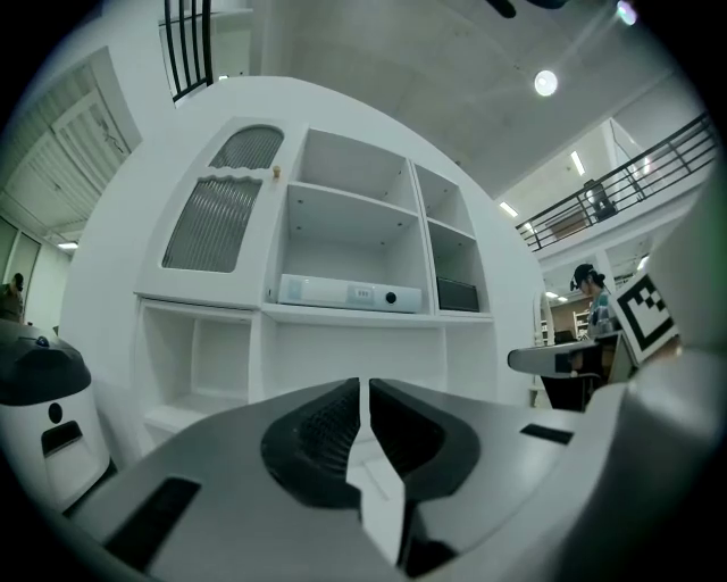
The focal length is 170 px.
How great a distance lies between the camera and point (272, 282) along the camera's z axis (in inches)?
14.77

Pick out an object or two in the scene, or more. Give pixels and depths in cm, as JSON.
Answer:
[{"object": "white box", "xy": [349, 293], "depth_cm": 35.8}]

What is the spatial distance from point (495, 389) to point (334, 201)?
32.45 inches

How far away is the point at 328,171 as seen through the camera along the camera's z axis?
65.6cm

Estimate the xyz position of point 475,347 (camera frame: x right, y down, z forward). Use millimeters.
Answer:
(442, 213, 590)

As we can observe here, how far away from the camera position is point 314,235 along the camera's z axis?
61.3 cm

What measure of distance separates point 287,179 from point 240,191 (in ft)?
0.401

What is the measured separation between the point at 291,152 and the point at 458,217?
27.93 inches

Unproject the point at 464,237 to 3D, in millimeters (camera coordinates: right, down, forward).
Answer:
(390, -217, 591)

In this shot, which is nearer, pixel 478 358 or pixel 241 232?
pixel 241 232

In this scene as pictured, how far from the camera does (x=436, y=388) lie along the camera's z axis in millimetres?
662

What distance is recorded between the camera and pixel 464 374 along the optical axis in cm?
61.6

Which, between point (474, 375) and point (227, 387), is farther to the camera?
point (474, 375)

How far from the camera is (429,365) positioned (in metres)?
0.679

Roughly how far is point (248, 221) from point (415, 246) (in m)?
0.459

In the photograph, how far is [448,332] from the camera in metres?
0.731

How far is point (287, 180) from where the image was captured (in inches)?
14.60

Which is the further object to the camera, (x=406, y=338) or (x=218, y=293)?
(x=406, y=338)
